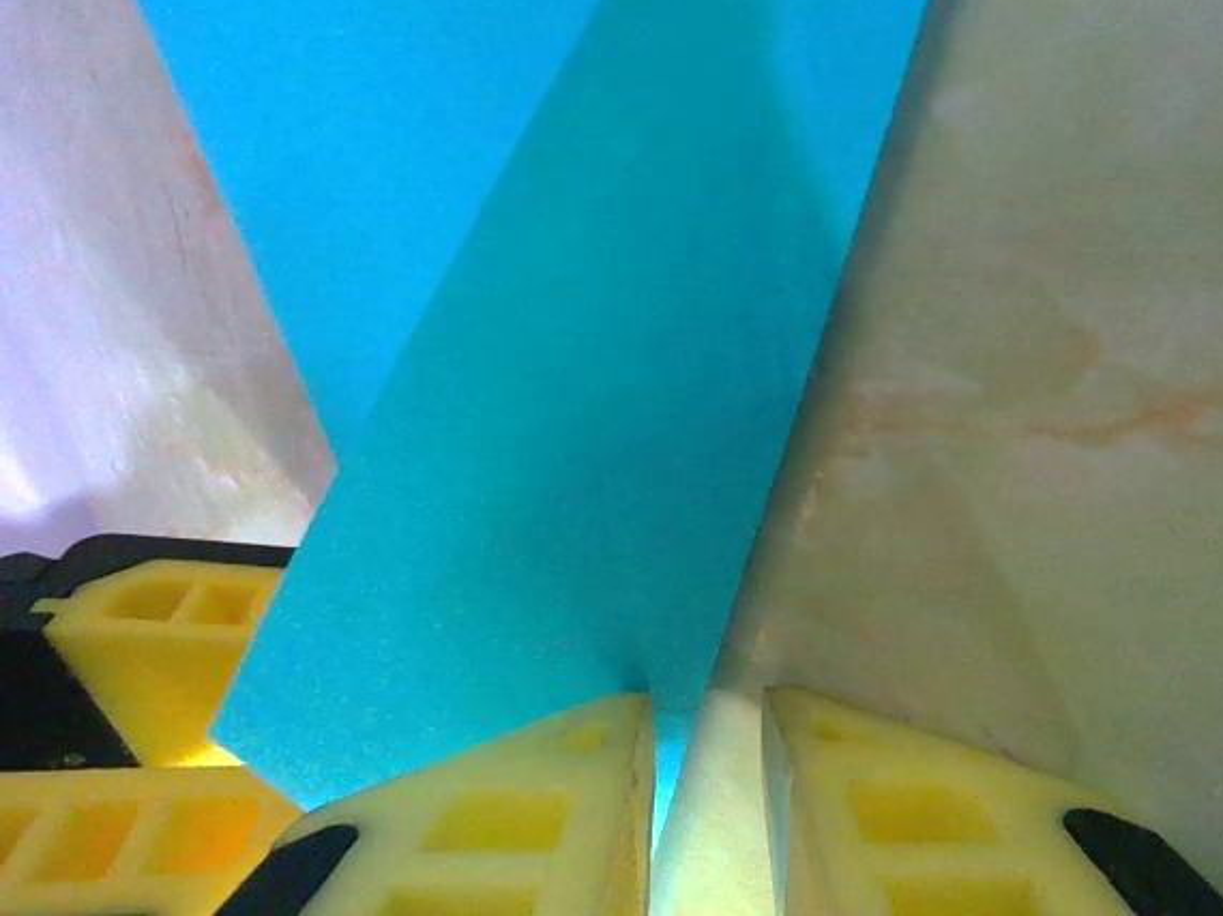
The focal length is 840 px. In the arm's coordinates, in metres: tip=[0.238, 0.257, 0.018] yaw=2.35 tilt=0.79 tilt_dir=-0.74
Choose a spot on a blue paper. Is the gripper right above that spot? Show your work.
Blue paper: pixel (526, 545)
Going straight down, the gripper lands at: (712, 726)
Offset right in the picture ≈ -0.016 m
Offset up in the picture ≈ 0.023 m
Picture right, in the arm's axes = (cos(yaw), sin(yaw)) = (cos(2.35), sin(2.35)) = (-0.703, 0.711)
Picture up, in the arm's axes = (-sin(yaw), cos(yaw)) = (-0.711, -0.703)
Move = offset right × picture right + offset up × picture up = -0.016 × (-0.703, 0.711) + 0.023 × (-0.711, -0.703) = (-0.005, -0.028) m
Target = tip + move = (0.238, 0.257) + (-0.005, -0.028) = (0.233, 0.229) m
Length of the move = √((-0.005)² + (-0.028)²) = 0.028 m
Lined up (within 0.02 m)? 0.028 ≥ 0.02, so no
